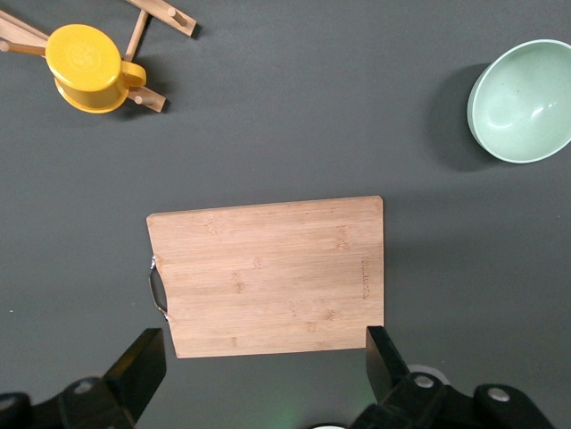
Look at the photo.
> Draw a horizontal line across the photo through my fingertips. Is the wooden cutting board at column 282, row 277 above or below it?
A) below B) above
B
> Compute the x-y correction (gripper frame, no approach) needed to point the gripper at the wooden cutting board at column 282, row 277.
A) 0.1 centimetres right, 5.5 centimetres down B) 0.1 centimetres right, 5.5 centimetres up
A
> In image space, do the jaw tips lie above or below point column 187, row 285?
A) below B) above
A
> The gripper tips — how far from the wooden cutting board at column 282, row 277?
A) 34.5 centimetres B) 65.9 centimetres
A
